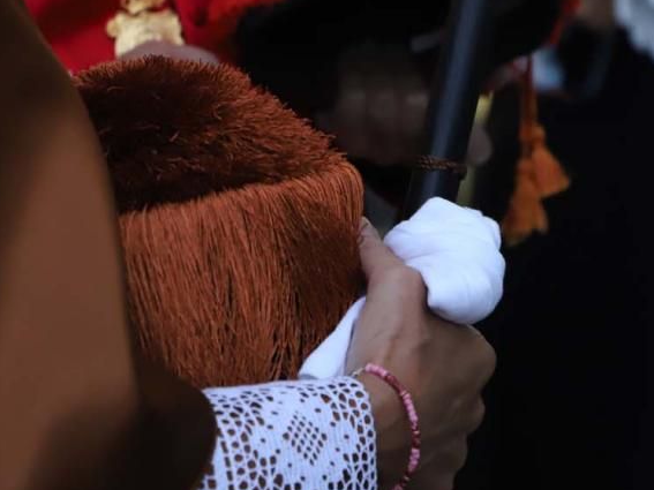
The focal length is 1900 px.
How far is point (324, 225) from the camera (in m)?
0.967
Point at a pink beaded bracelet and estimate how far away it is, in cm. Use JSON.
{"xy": [412, 423], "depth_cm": 95.7}
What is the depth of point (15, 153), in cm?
88.7
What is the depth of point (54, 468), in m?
0.851
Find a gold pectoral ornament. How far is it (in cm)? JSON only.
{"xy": [142, 12], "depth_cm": 122.7}
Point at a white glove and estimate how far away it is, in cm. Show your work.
Pixel: (443, 273)
Endpoints: (299, 377), (497, 223)
Size in pixels = sqrt((497 - 299)**2 + (377 - 223)**2) = 251 px
True size ~ 13.1 cm
Distance = focal length * true size / size in pixels = 1900 * 13.1 / 251 = 99.2 cm
